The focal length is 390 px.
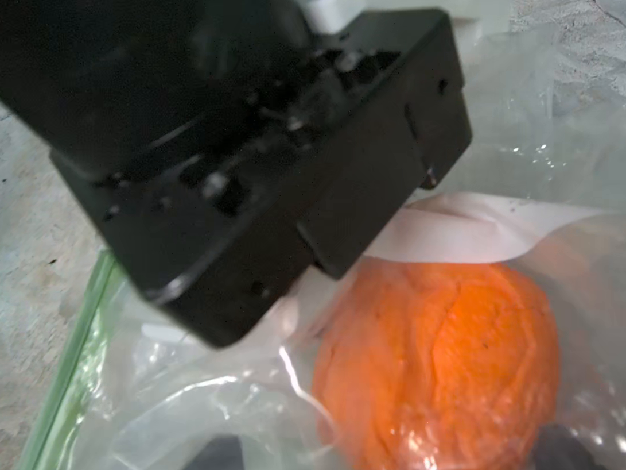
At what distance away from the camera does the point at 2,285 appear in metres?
0.211

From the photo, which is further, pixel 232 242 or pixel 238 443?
pixel 238 443

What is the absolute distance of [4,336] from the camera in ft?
0.641

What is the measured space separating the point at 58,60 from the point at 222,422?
12.0 centimetres

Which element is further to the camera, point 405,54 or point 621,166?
point 621,166

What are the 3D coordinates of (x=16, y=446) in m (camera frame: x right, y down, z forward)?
(-0.108, 0.073, 0.168)

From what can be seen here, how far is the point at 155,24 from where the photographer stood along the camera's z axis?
0.209 ft

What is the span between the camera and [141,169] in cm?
7.6

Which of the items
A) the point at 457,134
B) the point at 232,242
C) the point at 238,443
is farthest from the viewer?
the point at 238,443

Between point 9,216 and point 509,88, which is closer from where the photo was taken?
point 509,88

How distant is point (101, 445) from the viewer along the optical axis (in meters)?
0.160

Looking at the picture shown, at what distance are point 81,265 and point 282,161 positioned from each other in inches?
7.11

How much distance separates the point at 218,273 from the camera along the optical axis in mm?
55

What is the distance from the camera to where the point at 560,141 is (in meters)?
0.184

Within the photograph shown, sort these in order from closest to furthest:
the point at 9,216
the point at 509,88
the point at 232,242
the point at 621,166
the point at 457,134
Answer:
the point at 232,242
the point at 457,134
the point at 621,166
the point at 509,88
the point at 9,216

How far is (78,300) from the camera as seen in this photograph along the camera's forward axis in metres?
0.197

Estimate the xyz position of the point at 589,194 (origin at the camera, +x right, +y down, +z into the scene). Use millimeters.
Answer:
(132, -18, 164)

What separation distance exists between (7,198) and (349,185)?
0.815 feet

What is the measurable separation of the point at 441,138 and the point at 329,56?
2.8 cm

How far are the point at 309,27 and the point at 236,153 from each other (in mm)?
32

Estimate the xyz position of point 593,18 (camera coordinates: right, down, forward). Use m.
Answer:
(0.190, -0.137, 0.231)

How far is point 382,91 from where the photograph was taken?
6.3 cm

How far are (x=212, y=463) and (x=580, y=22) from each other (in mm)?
303
